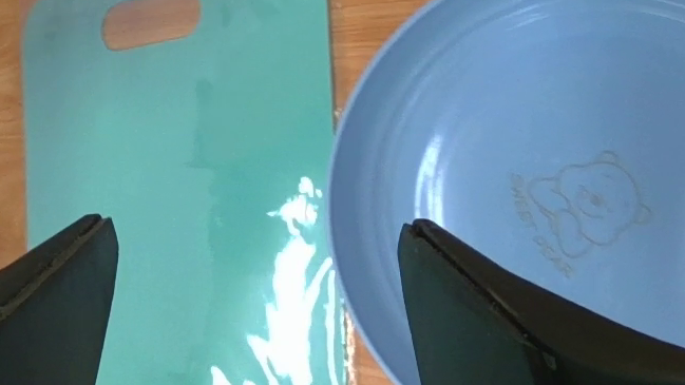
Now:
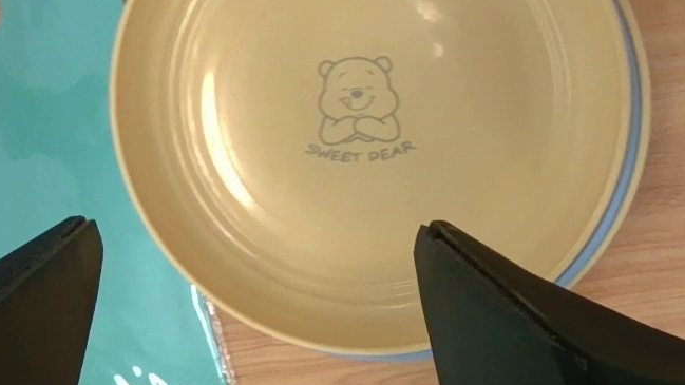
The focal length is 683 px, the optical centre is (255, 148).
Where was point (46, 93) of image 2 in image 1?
[228, 108]
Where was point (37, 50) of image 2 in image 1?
[228, 63]
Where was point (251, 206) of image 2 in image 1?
hidden
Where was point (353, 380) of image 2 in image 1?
out of view
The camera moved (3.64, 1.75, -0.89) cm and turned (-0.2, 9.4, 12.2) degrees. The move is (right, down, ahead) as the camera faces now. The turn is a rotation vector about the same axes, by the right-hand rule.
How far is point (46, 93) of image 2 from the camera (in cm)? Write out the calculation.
In image 1: (228, 108)
Lens distortion: small
Without the rotation = (228, 108) rotated by (0.2, -9.4, -12.2) degrees = (106, 124)
Parallax in x = 106 - 46 = 60 px
Pixels from centre = 106 - 255 = -149 px
Depth = (focal length * move right - pixels from centre * move ahead) / parallax = (683 * 3.64 - (-149) * (-0.89)) / 60 = (2486.12 - 132.61) / 60 = 2353.51 / 60 = 39.2 cm
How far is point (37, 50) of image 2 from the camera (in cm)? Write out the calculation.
In image 1: (228, 63)
Lens distortion: small
Without the rotation = (228, 63) rotated by (0.2, -9.4, -12.2) degrees = (97, 79)
Parallax in x = 97 - 37 = 60 px
Pixels from centre = 97 - 255 = -158 px
Depth = (focal length * move right - pixels from centre * move ahead) / parallax = (683 * 3.64 - (-158) * (-0.89)) / 60 = (2486.12 - 140.62) / 60 = 2345.5 / 60 = 39.1 cm
